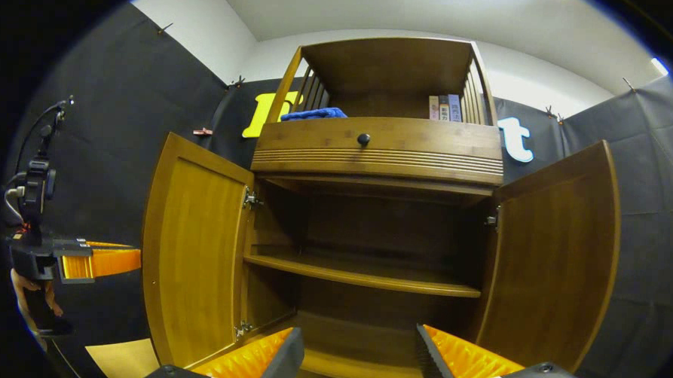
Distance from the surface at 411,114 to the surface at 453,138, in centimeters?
53.3 centimeters
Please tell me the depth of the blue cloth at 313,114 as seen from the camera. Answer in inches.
25.0 inches
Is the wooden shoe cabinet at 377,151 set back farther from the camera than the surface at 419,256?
no
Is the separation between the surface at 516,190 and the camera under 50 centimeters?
yes
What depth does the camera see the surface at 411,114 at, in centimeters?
93.1 centimeters
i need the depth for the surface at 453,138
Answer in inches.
17.9 inches
